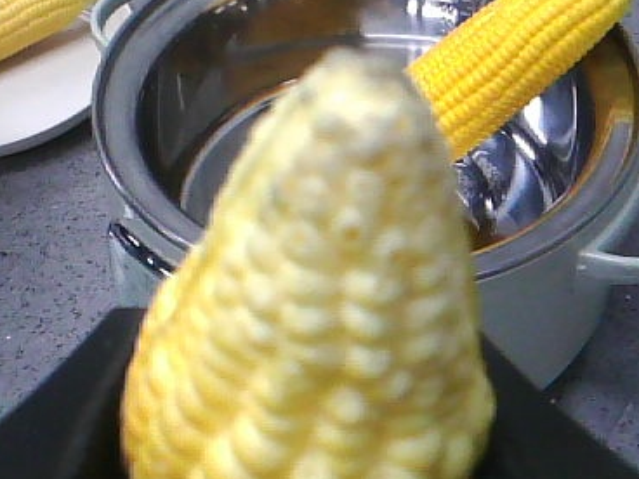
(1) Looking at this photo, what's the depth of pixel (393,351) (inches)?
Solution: 3 in
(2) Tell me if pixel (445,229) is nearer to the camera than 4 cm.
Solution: no
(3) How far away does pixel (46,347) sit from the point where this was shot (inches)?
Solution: 18 in
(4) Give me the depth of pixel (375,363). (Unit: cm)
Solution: 8 cm
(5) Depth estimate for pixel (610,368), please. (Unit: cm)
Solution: 43 cm
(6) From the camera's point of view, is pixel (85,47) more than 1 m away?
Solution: no
